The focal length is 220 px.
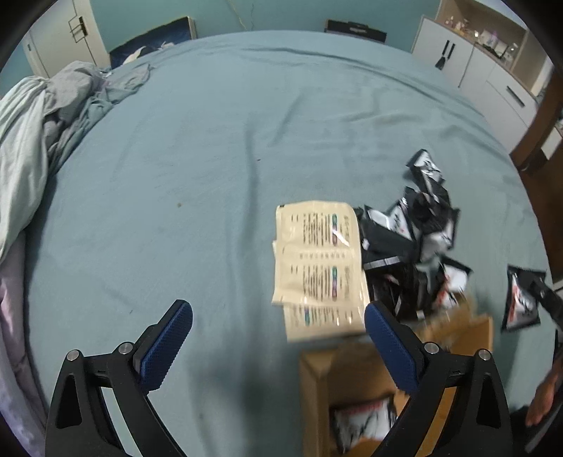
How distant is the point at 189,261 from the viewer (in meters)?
0.200

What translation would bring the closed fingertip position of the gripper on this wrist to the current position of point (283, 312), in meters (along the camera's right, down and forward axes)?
(0.004, 0.030, 0.056)

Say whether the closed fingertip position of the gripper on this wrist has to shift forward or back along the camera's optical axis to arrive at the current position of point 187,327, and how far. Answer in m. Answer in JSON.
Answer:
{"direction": "back", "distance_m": 0.031}

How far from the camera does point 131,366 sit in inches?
2.22

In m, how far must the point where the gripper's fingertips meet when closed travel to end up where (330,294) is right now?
0.062

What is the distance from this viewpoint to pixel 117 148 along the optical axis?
10.25 inches

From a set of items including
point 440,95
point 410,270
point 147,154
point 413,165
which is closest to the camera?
point 410,270

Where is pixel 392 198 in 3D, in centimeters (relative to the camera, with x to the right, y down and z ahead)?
(13.6, -5.0, 23.3)

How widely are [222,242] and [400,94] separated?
45.7 centimetres

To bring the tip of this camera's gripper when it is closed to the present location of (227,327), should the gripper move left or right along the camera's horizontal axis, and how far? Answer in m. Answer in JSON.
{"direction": "left", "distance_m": 0.046}

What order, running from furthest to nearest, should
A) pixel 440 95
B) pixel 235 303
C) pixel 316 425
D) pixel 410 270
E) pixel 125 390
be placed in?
pixel 440 95
pixel 235 303
pixel 410 270
pixel 316 425
pixel 125 390

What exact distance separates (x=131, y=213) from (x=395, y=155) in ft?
1.168

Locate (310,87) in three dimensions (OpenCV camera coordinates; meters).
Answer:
(0.055, -0.271, 0.314)

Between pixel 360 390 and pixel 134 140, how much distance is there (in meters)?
0.440

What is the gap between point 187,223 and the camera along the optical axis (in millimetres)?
214

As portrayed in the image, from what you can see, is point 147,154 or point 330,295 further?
point 147,154

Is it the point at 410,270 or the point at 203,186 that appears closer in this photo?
the point at 410,270

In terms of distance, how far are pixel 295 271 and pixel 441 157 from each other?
1.027 ft

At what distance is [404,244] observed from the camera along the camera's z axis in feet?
0.549

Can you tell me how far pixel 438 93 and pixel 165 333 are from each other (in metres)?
0.701

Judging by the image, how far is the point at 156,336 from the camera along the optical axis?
0.074 meters

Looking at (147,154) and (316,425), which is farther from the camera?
(147,154)

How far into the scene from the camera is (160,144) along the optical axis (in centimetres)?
25.9

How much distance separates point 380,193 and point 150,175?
0.289 m

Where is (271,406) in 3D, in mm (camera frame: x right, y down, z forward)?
(-7, 149, 154)

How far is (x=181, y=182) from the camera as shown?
23.3 cm

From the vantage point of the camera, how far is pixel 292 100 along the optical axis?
0.966ft
